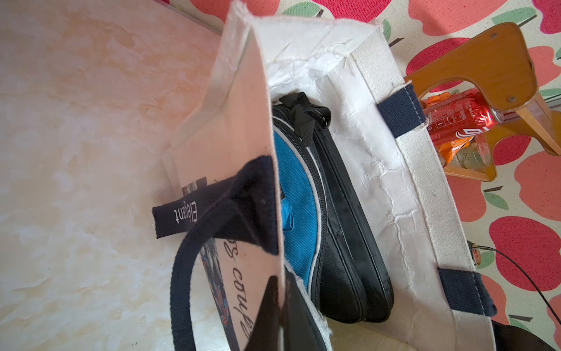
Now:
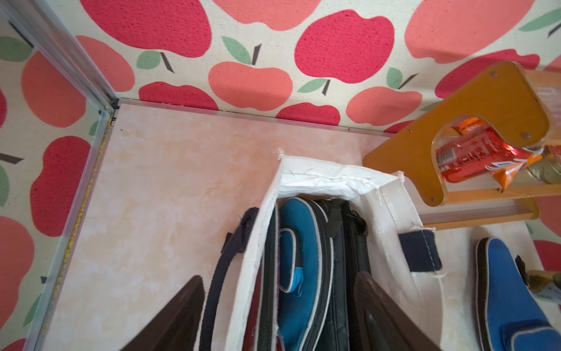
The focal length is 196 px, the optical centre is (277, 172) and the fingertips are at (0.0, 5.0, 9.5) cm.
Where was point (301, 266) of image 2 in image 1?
[284, 196]
